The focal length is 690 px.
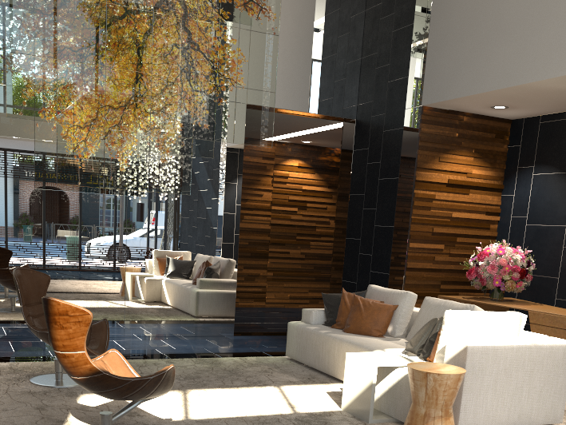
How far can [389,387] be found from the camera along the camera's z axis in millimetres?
5063

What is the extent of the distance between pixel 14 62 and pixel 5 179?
4.46ft

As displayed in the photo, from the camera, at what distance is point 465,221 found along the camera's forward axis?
841 centimetres

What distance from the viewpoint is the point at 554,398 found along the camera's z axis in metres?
5.10

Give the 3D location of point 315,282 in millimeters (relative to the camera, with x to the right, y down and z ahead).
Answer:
(590, 1250, 12447)

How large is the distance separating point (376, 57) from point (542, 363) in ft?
16.5

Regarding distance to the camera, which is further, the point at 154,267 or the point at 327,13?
the point at 327,13

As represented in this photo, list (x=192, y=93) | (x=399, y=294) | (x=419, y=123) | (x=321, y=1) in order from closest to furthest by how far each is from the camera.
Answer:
(x=399, y=294)
(x=192, y=93)
(x=419, y=123)
(x=321, y=1)

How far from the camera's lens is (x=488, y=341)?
4.86 metres

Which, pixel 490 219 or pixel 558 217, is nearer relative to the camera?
pixel 558 217

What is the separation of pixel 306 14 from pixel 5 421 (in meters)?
6.30

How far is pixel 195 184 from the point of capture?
838 centimetres

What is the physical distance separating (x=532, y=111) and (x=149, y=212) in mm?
4408

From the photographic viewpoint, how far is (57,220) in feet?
25.2

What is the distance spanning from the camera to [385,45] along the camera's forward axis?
887cm

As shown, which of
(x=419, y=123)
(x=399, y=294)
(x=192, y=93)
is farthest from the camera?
(x=419, y=123)

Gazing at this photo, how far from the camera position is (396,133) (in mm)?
8494

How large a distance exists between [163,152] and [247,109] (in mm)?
1036

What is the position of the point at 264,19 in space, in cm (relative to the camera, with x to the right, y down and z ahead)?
(-20, -194, 775)

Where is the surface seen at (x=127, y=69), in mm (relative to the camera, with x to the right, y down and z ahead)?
(-1519, -1353, 7117)

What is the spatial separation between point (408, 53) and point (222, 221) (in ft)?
9.33

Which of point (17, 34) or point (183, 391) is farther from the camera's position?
point (17, 34)

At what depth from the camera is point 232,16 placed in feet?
24.9
